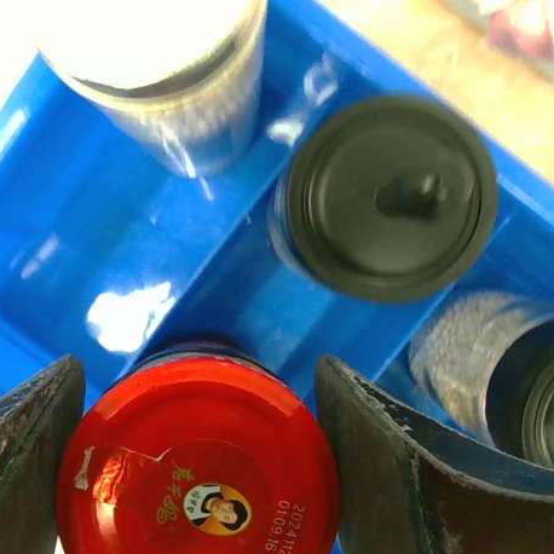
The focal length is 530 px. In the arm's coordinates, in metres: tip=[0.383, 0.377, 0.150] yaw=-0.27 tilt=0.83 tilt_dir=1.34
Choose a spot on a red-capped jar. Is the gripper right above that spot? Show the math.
Red-capped jar: pixel (198, 486)
Spot straight below the gripper: (201, 365)
Offset right in the image ≈ 0.002 m
Offset up in the image ≈ -0.016 m
Image right, in the arm's axes = (cos(yaw), sin(yaw)) = (cos(-0.27), sin(-0.27)) = (0.964, -0.267)
Image up, in the arm's axes = (-sin(yaw), cos(yaw)) = (0.267, 0.964)
Move = offset right × image right + offset up × image up = 0.002 × (0.964, -0.267) + (-0.016) × (0.267, 0.964) = (-0.002, -0.016) m
Target = tip + move = (0.383, 0.377) + (-0.002, -0.016) = (0.381, 0.361) m
Distance to move = √((-0.002)² + (-0.016)²) = 0.016 m
Lined up (within 0.02 m)? 0.016 < 0.02, so yes
